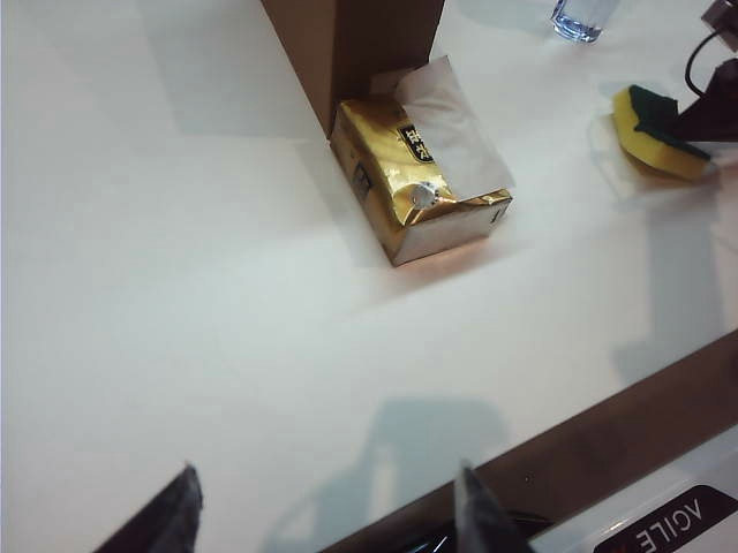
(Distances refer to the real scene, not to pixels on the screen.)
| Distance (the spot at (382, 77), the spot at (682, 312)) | 330 mm. |
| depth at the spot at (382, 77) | 442 mm. |
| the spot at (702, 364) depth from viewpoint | 439 mm. |
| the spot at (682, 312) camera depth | 461 mm. |
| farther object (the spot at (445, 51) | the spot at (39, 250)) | The spot at (445, 51). |
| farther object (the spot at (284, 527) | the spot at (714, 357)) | The spot at (714, 357). |
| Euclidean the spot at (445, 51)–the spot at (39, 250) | 435 mm. |
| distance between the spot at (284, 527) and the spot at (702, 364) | 357 mm. |
